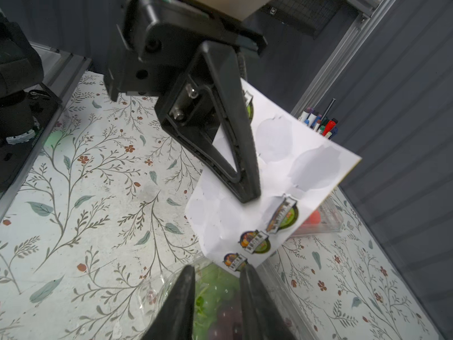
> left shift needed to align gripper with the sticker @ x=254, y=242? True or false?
false
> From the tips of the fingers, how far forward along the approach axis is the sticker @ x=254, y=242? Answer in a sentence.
The approach-axis offset between the TCP and the sticker @ x=254, y=242 is 1.6 cm.
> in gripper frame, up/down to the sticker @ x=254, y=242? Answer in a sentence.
Looking through the wrist camera, the vertical separation between the gripper's forward line and the sticker @ x=254, y=242 is 0.4 cm up.
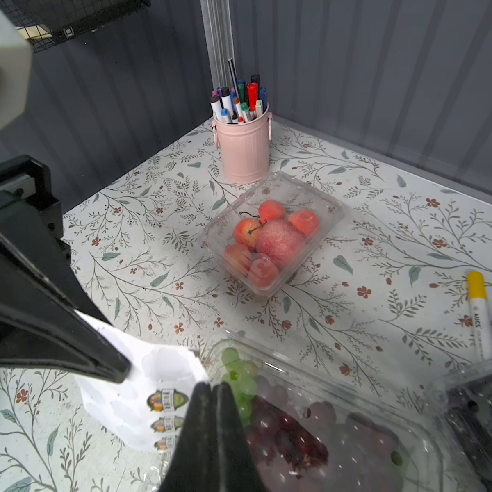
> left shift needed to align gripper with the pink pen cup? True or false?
false
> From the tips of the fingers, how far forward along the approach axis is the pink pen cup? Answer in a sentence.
The approach-axis offset between the TCP and the pink pen cup is 42.4 cm.
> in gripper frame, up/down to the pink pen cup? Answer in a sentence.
Looking through the wrist camera, the vertical separation between the gripper's forward line and the pink pen cup is 2.2 cm up.
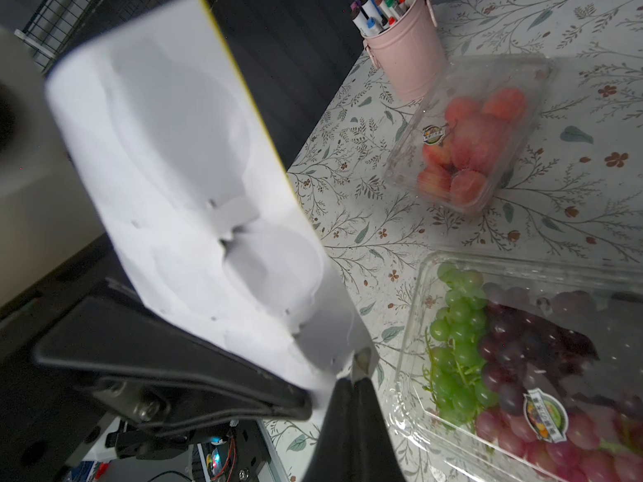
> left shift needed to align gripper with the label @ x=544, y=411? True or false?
false
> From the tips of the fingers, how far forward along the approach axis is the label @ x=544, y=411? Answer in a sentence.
The approach-axis offset between the TCP and the label @ x=544, y=411 is 3.7 cm.
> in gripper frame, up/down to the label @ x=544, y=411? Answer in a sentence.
Looking through the wrist camera, the vertical separation between the gripper's forward line and the label @ x=544, y=411 is 6.5 cm down.
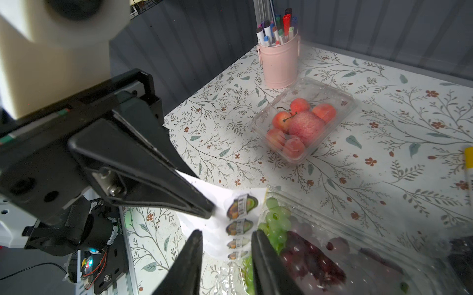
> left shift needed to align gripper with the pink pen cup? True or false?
false
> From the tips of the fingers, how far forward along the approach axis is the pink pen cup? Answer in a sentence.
The approach-axis offset between the TCP and the pink pen cup is 39.1 cm.
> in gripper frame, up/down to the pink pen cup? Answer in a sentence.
Looking through the wrist camera, the vertical separation between the gripper's forward line and the pink pen cup is 8.5 cm up.
